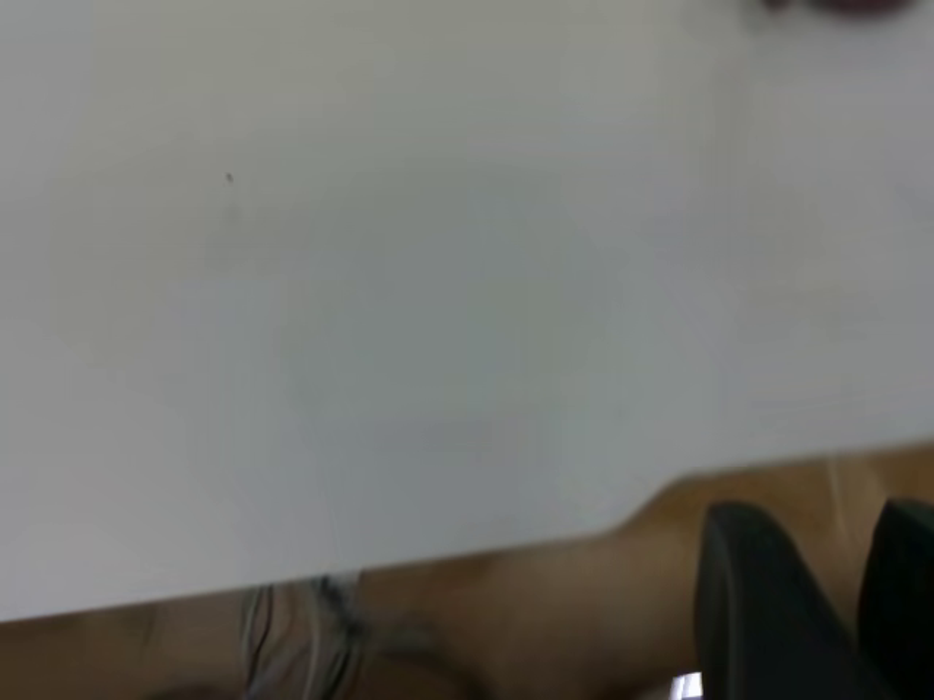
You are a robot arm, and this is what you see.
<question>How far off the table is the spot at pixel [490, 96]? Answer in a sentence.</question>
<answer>Its height is 0.000 m.</answer>
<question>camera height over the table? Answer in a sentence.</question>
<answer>It's 0.497 m up.</answer>
